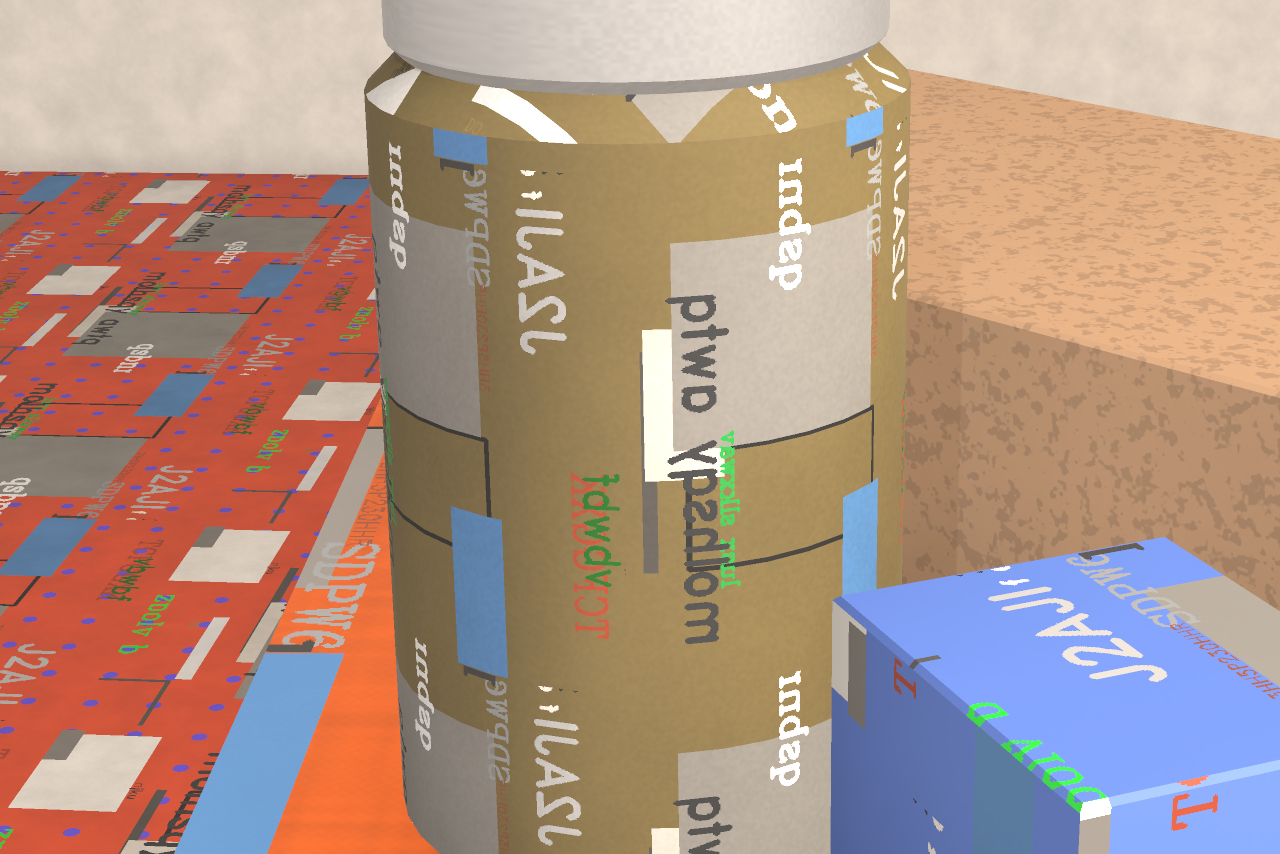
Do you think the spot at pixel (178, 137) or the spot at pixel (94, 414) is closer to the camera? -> The spot at pixel (94, 414)
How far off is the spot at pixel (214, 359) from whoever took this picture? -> 2691 mm
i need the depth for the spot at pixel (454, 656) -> 351 mm
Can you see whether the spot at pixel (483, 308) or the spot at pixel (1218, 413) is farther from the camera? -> The spot at pixel (1218, 413)
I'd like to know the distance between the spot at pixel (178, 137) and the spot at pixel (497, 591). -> 3150 mm
